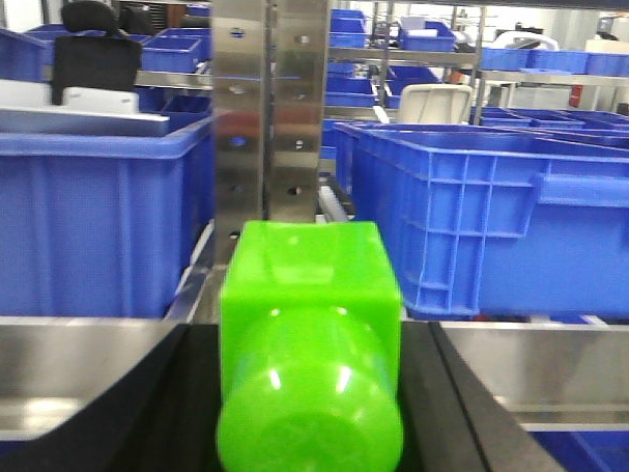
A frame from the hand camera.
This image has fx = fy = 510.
the bright green block camera distance: 9 cm.
